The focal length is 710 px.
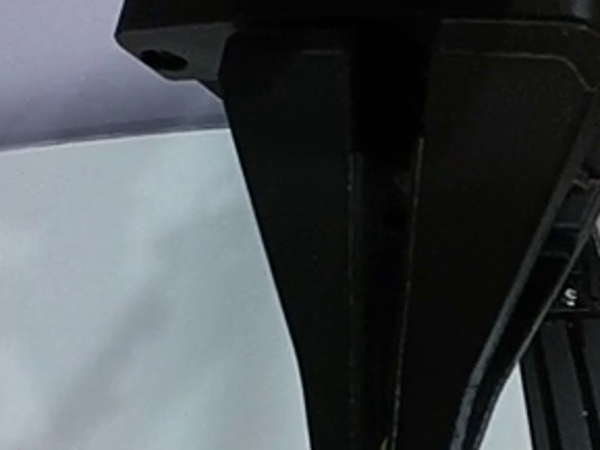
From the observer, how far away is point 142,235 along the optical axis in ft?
2.046

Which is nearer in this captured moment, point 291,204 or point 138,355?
point 291,204

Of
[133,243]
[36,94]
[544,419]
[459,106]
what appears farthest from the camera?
[36,94]

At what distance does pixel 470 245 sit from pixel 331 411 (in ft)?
0.100

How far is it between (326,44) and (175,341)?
47.2 cm

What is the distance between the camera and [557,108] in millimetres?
77

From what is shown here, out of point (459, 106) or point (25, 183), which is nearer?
point (459, 106)

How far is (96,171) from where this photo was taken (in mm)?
698

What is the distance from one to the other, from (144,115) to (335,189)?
0.701 metres

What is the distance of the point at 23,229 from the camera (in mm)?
651

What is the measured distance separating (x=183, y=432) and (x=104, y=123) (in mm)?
411

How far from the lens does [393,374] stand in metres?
0.098

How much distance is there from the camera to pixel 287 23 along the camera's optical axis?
94 millimetres

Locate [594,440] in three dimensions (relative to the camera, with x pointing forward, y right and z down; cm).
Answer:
(43.8, 19.9, 14.4)

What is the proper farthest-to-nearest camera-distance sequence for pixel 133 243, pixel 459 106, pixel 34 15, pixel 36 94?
pixel 36 94 → pixel 34 15 → pixel 133 243 → pixel 459 106

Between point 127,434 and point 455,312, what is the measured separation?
1.457 feet

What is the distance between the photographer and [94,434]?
486 millimetres

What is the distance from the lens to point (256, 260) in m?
0.587

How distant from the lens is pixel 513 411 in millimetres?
461

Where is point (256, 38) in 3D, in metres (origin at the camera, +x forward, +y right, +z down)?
(0.095, -0.006, -0.026)

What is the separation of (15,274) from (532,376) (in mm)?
447

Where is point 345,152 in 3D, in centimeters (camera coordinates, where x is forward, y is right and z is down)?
(8.9, 0.6, -0.9)

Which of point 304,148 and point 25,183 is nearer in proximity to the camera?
point 304,148
